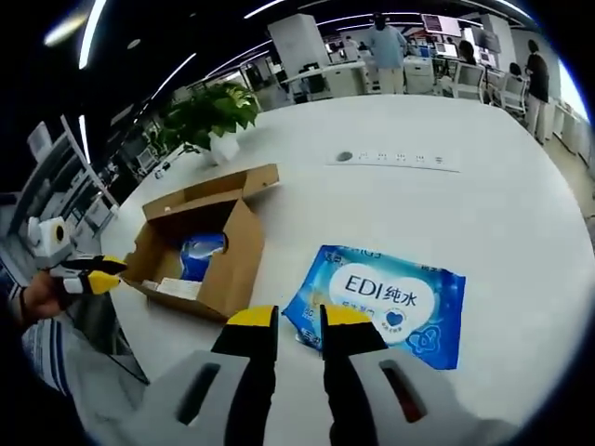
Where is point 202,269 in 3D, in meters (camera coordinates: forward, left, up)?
(0.239, 0.131, -0.069)

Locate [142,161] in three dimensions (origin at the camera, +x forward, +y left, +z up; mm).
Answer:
(3828, 4133, 1558)

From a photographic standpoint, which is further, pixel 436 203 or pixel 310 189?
pixel 310 189

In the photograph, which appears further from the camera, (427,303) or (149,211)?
(149,211)

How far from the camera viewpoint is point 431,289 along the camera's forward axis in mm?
153

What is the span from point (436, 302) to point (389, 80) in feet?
8.68

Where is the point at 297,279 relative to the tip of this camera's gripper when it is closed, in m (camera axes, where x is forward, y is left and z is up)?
(0.127, 0.012, -0.024)

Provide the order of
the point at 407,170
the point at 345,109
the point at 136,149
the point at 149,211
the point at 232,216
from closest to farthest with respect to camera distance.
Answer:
the point at 232,216, the point at 407,170, the point at 149,211, the point at 345,109, the point at 136,149

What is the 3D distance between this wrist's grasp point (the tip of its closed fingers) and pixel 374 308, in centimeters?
7.5

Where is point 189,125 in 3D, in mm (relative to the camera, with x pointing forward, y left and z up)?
(488, 337, 290)

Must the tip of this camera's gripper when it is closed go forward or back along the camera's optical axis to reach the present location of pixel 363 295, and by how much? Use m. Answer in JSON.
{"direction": "forward", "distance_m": 0.047}

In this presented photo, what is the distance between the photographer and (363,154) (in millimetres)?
410

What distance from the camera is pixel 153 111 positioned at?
160.57 inches

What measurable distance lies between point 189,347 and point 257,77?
19.771 ft

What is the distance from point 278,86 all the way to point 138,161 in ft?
13.80

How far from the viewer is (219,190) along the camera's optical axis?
453 millimetres

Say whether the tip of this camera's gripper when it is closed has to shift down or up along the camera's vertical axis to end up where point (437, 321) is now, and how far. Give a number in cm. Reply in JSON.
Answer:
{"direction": "down", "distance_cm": 3.8}

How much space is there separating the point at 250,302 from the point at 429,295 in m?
0.22

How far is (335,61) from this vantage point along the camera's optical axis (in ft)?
12.20

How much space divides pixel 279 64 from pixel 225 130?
519.2cm

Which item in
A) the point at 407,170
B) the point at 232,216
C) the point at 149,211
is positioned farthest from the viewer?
the point at 149,211

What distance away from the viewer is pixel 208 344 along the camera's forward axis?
21.7 centimetres

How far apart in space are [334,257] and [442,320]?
13.7 cm

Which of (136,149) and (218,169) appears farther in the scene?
(136,149)

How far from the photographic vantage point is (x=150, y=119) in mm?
4094

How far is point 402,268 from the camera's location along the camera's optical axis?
0.590ft

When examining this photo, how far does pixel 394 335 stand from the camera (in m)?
0.14
